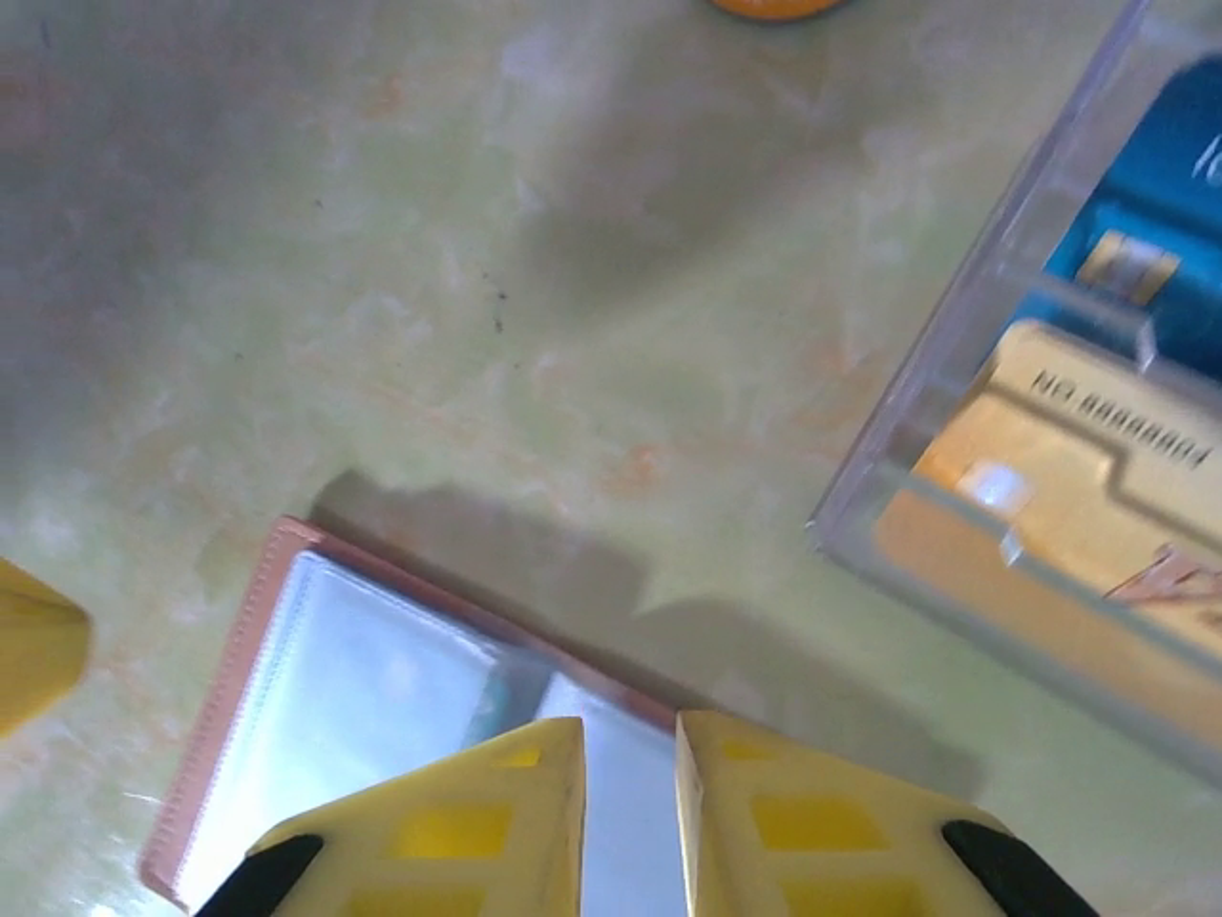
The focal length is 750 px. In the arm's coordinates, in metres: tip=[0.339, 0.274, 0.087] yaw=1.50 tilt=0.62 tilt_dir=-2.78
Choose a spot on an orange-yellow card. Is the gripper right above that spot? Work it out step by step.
Orange-yellow card: pixel (1068, 461)
Spot straight below the gripper: (725, 666)
Gap right in the picture ≈ 0.061 m
Gap up in the picture ≈ 0.037 m
Picture right, in the arm's axes = (cos(yaw), sin(yaw)) = (cos(1.50), sin(1.50)) = (0.071, 0.997)
Picture up, in the arm's axes = (-sin(yaw), cos(yaw)) = (-0.997, 0.071)
Move = gap right * picture right + gap up * picture up = 0.061 * (0.071, 0.997) + 0.037 * (-0.997, 0.071) = (-0.033, 0.063) m
Target = tip + move = (0.339, 0.274) + (-0.033, 0.063) = (0.306, 0.337) m
Length of the move = sqrt((-0.033)^2 + 0.063^2) = 0.071 m
Lined up (within 0.02 m)? 0.071 >= 0.02, so no
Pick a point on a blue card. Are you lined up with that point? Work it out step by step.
Blue card: pixel (1148, 209)
Spot straight below the gripper: (725, 666)
Gap right in the picture ≈ 0.071 m
Gap up in the picture ≈ 0.071 m
Picture right, in the arm's axes = (cos(yaw), sin(yaw)) = (cos(1.50), sin(1.50)) = (0.071, 0.997)
Picture up, in the arm's axes = (-sin(yaw), cos(yaw)) = (-0.997, 0.071)
Move = gap right * picture right + gap up * picture up = 0.071 * (0.071, 0.997) + 0.071 * (-0.997, 0.071) = (-0.066, 0.076) m
Target = tip + move = (0.339, 0.274) + (-0.066, 0.076) = (0.273, 0.350) m
Length of the move = sqrt((-0.066)^2 + 0.076^2) = 0.101 m
Lined up (within 0.02 m)? 0.101 >= 0.02, so no
